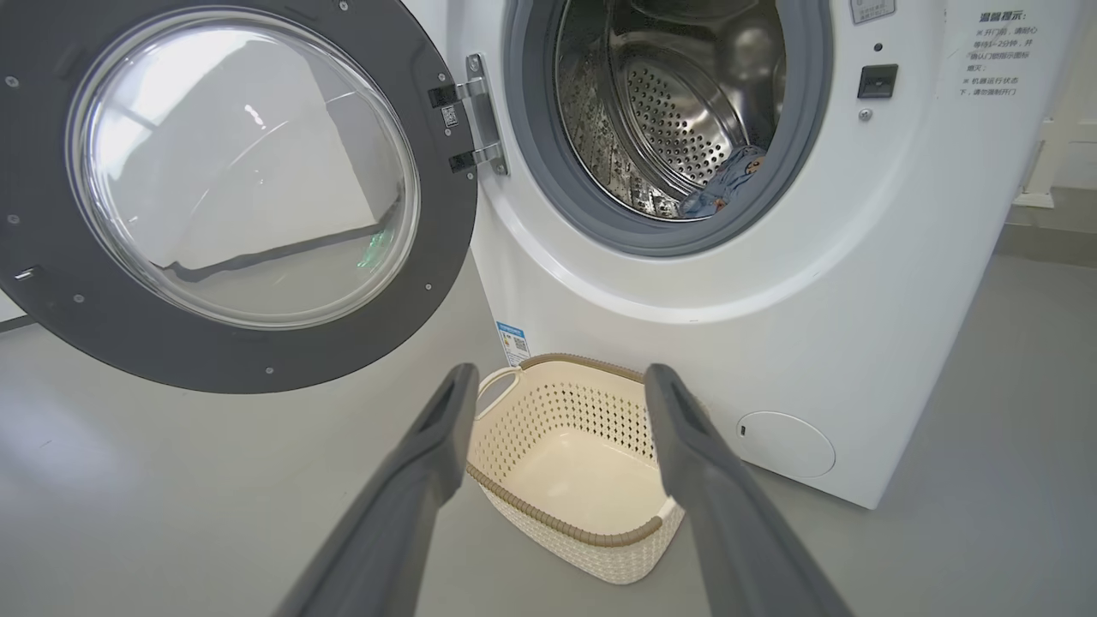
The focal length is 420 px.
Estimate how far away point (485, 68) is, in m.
0.467
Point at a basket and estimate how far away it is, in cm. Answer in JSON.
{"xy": [561, 468], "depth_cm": 60.5}
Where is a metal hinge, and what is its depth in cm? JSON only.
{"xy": [474, 91], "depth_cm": 47.4}
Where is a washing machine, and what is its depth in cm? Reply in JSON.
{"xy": [272, 152], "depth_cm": 37.8}
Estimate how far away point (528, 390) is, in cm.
60.6
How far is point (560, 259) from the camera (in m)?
0.558
